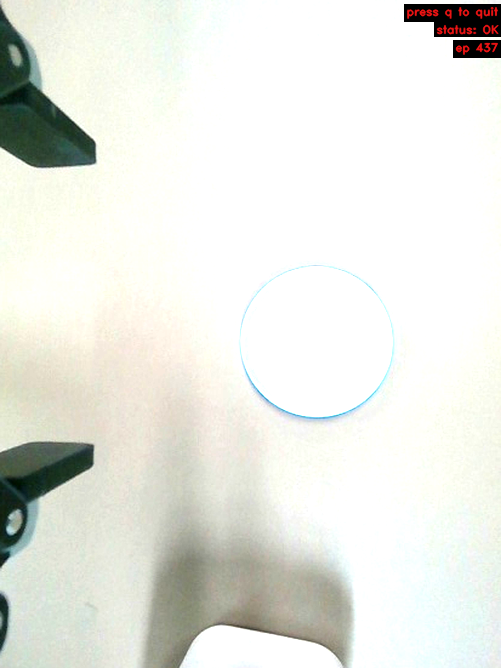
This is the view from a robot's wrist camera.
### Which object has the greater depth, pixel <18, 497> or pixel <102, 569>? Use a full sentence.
Out of pixel <18, 497> and pixel <102, 569>, the one further from the camera is pixel <102, 569>.

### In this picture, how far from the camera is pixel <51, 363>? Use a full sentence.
The camera depth at pixel <51, 363> is 64 cm.

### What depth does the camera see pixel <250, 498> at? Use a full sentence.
Pixel <250, 498> lies at roughly 60 cm from the camera.

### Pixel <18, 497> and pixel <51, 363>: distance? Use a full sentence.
Going straight from pixel <18, 497> to pixel <51, 363> covers 58 cm.

